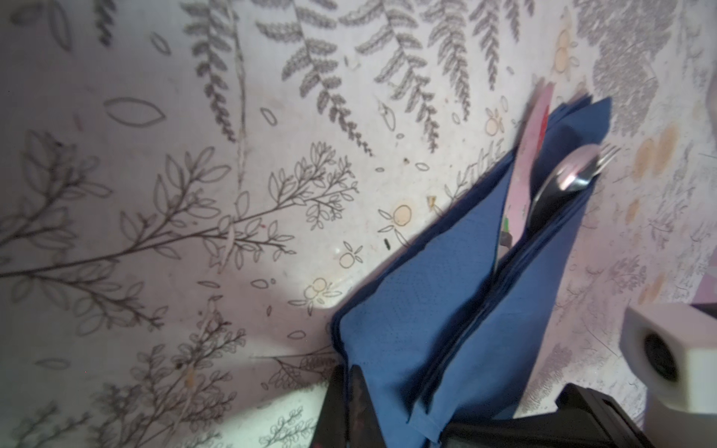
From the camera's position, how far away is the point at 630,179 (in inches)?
7.35

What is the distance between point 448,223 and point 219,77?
0.095 m

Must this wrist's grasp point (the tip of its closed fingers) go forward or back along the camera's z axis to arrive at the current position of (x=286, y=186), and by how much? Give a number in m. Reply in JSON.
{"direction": "back", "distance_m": 0.018}

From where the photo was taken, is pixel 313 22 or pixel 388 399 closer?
pixel 313 22

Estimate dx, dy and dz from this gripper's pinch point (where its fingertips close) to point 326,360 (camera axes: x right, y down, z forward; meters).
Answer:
(-0.008, -0.005, 0.005)

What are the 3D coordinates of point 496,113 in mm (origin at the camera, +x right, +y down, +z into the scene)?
(64, -49, 109)

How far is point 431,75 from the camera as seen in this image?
0.293 feet

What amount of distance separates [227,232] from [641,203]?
0.310 meters

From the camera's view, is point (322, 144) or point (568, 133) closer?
point (322, 144)

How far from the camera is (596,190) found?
0.168m

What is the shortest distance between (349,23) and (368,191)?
0.154ft

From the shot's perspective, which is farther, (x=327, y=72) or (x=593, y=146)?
(x=593, y=146)

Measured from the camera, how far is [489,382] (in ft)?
0.467

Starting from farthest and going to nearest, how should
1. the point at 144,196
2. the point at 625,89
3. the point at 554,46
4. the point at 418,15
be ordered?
the point at 625,89, the point at 554,46, the point at 418,15, the point at 144,196

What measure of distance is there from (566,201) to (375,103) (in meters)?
0.123

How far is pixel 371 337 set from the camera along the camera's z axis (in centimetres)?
10.2

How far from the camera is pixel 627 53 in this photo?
0.471 feet

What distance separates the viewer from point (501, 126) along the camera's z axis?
0.112 m

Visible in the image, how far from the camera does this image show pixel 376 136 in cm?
8.6

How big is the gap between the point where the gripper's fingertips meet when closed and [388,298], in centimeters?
3.3

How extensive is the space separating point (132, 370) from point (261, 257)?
0.044m

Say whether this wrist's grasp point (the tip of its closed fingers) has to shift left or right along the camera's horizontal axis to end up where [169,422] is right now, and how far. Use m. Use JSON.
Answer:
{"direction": "left", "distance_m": 0.054}

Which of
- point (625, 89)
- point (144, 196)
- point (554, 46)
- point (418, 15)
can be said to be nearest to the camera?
point (144, 196)

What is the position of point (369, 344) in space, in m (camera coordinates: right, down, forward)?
(0.009, 0.042, 0.102)

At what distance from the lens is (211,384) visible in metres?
0.080

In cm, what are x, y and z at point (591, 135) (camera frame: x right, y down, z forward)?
(12.9, -4.9, 13.3)

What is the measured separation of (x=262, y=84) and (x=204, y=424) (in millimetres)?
100
